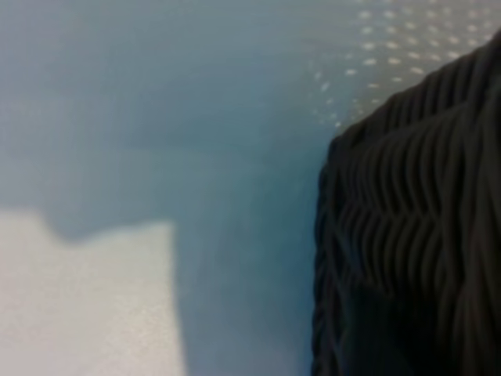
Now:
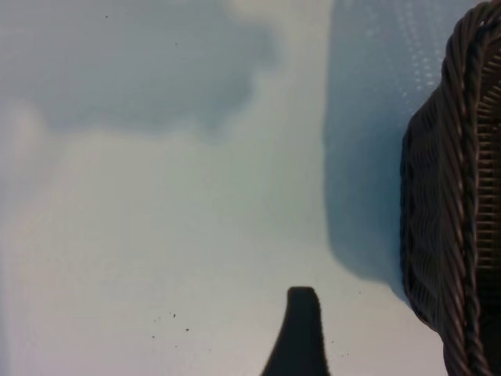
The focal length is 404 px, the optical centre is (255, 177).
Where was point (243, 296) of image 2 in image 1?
out of view
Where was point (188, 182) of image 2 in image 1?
out of view
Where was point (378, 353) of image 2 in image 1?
out of view
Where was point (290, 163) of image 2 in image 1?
[183, 196]
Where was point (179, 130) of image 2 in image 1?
out of view
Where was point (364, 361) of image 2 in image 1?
out of view
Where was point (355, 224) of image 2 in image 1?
[296, 291]
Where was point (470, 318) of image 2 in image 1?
out of view
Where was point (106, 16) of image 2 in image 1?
out of view
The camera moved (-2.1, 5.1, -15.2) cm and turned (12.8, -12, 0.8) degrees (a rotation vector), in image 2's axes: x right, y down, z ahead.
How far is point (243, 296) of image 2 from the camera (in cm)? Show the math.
Match in image 1: out of view, so can't triangulate
Depth by eye ≈ 28.6 cm
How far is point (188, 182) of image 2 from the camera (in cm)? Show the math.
Match in image 1: out of view, so can't triangulate
Depth by eye ≈ 28.4 cm
